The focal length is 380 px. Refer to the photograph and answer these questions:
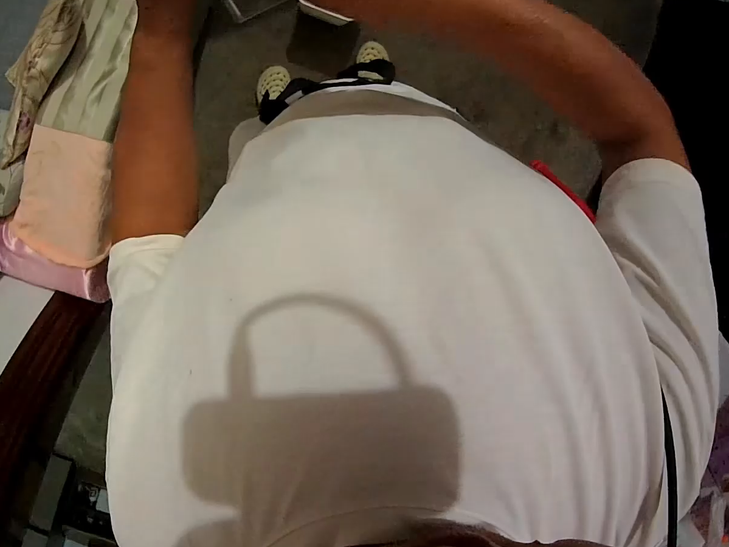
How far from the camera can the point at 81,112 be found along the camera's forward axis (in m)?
0.533

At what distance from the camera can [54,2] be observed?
394 mm

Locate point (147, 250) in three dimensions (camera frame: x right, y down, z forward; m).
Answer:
(-0.179, -0.020, 0.275)

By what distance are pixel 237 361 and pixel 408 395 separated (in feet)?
0.277

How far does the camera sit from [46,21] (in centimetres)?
40.1

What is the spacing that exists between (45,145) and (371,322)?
79.0cm

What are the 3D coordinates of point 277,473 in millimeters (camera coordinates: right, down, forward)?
(-33, 84, 138)

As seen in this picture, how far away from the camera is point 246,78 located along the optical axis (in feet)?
3.577

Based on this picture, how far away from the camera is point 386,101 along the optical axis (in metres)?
0.304

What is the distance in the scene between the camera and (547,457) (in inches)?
5.05

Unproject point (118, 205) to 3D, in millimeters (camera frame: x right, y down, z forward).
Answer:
(-199, -58, 257)

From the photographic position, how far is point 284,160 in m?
0.252

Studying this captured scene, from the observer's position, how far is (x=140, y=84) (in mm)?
215

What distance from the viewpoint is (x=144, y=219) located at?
27.2 centimetres
